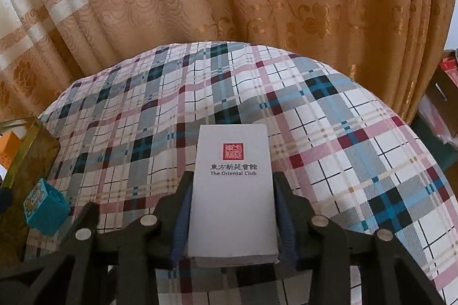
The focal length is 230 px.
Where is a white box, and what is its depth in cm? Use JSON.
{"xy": [232, 221], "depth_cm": 9.5}
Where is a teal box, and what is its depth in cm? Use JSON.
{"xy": [49, 209], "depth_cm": 13.5}
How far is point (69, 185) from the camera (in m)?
0.177
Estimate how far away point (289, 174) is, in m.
0.133
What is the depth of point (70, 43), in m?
0.330
